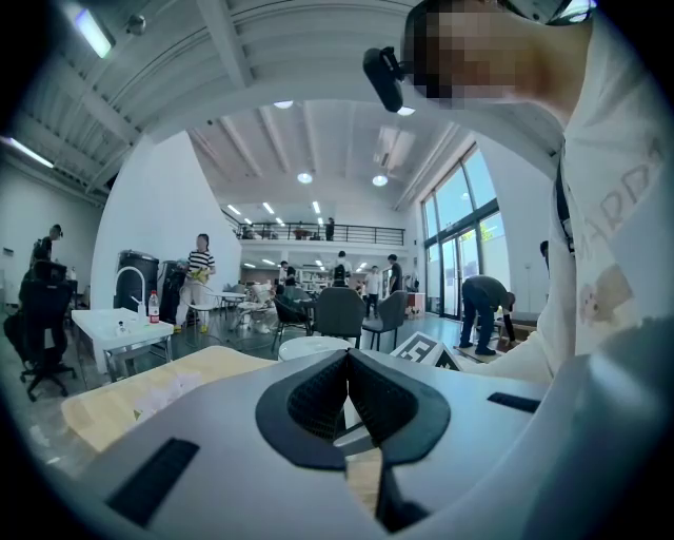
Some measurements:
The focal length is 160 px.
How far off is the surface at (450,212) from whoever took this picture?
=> 4.25 m or so.
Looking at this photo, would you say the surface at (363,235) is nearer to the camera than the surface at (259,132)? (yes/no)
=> No.
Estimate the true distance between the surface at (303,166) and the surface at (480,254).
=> Looks like 6.81 m.
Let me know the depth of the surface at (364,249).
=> 6.20 m.
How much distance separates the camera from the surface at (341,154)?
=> The surface at (341,154) sits about 5.07 m away.
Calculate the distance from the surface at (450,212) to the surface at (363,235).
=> It comes to 3.30 m.
